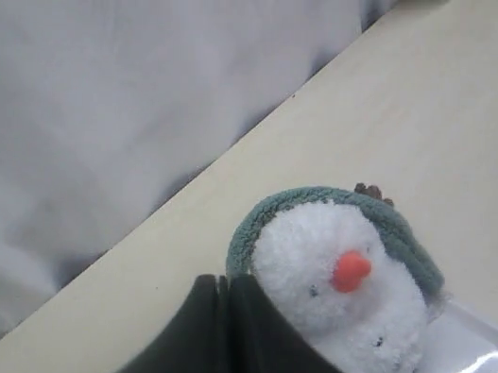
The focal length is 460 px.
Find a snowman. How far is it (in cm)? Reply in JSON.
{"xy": [342, 283], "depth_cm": 33.2}
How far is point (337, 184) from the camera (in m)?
0.629
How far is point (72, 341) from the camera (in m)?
0.563
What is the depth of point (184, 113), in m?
0.670
